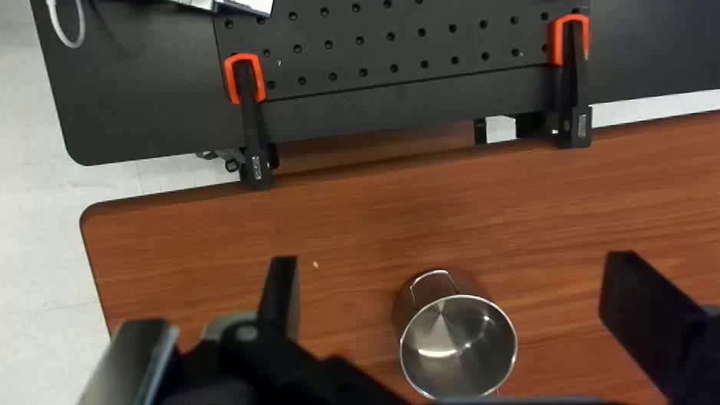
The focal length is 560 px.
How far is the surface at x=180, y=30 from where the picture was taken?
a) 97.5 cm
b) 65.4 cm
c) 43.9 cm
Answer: c)
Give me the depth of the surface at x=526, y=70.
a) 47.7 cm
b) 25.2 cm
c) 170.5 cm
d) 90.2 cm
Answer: a)
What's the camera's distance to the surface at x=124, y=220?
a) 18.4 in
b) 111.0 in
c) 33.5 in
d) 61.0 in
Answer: a)
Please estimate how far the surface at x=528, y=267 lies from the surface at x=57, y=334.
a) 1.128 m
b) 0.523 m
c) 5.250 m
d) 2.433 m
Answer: a)
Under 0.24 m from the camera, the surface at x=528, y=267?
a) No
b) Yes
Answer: a)
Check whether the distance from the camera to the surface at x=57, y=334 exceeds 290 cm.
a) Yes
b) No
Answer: b)
